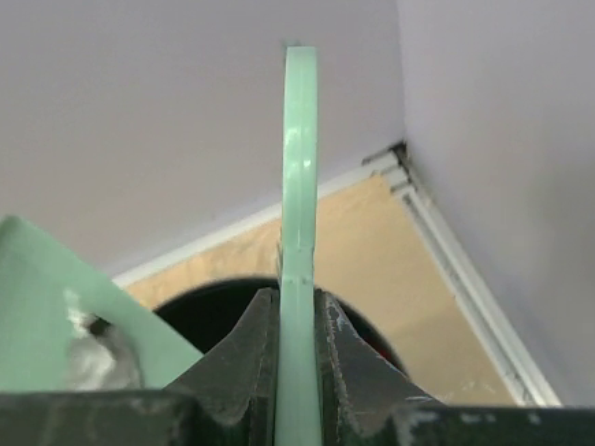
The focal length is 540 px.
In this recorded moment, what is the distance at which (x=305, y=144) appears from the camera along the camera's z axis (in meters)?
0.143

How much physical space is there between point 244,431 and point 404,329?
1.799 feet

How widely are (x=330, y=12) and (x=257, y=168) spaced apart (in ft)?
0.686

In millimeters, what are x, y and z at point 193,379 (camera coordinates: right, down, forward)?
(-17, 25, 87)

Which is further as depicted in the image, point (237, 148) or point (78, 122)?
point (237, 148)

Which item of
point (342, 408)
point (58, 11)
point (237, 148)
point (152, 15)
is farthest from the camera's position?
point (237, 148)

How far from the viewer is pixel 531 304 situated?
20.82 inches

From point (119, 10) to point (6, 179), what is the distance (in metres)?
0.217

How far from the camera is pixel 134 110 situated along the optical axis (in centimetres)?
53.6

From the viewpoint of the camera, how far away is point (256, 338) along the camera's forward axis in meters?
0.108

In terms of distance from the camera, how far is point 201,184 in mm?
648

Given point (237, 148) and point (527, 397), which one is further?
point (237, 148)

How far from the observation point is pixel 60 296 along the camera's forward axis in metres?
0.231

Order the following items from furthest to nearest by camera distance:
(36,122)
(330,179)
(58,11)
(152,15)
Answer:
(330,179), (36,122), (152,15), (58,11)

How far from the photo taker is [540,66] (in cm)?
34.9

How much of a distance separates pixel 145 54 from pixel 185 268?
287mm

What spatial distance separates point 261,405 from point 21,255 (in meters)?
0.183

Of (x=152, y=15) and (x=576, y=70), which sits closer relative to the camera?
(x=576, y=70)

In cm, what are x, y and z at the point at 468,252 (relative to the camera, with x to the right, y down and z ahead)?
(20.6, 3.6, 64.4)

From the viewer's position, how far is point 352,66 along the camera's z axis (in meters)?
0.589

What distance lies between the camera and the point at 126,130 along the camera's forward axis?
55.1 cm

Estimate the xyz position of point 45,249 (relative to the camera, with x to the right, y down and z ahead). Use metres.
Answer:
(-0.106, 0.011, 0.227)

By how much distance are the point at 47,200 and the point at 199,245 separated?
0.193 m
